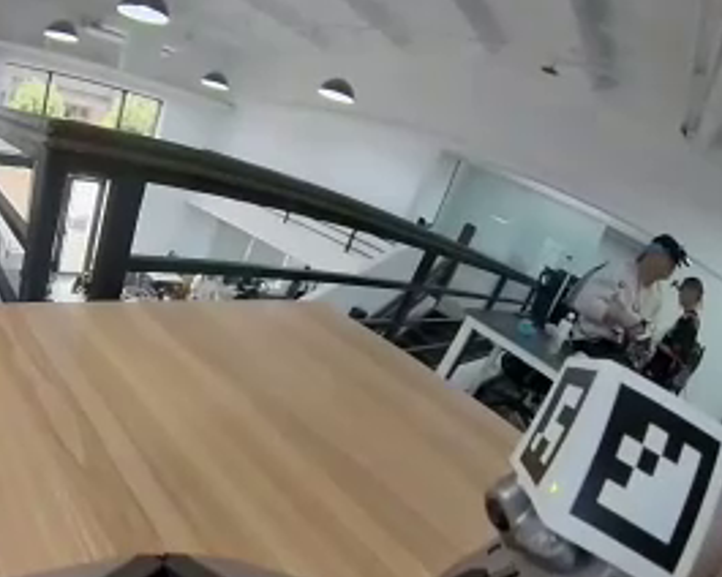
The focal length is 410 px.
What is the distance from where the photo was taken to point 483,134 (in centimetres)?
598.0

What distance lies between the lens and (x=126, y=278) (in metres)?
0.702

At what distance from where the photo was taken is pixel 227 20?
5.827m

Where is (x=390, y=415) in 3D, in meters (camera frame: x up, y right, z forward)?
(-0.190, 0.053, 0.644)

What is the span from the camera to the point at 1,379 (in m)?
0.290

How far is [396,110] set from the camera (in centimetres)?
626.2

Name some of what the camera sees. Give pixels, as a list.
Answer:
- dark railing (189, 189)

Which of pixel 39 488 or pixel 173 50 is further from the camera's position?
pixel 173 50

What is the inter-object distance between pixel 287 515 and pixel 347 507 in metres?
0.077

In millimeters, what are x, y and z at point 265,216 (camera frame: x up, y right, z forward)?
(1166, -1432, 6503)

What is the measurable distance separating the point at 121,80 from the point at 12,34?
1852 millimetres

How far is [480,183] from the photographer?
680.3 centimetres

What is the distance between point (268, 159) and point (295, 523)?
6995 millimetres

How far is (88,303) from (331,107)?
260.21 inches

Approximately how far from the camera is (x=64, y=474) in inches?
9.58

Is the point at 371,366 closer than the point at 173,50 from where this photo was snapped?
Yes

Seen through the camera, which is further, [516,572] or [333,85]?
[333,85]

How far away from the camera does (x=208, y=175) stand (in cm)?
77.8
